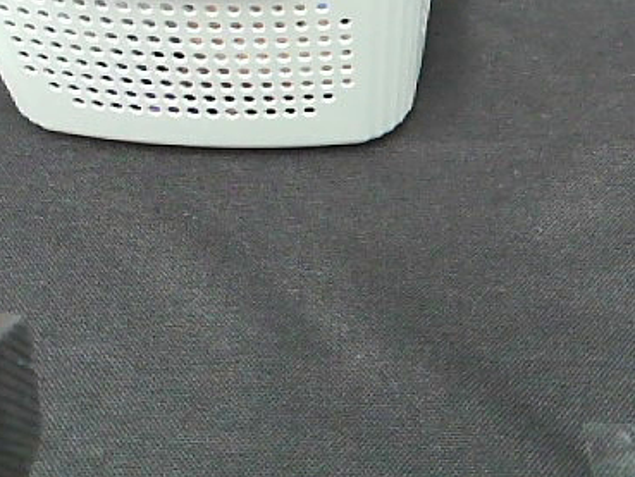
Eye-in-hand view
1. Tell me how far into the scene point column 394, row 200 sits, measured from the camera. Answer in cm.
approximately 45.2 centimetres
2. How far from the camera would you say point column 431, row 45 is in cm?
approximately 51.9 centimetres
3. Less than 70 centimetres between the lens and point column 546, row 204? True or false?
true
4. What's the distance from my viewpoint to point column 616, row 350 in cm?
approximately 39.3 centimetres
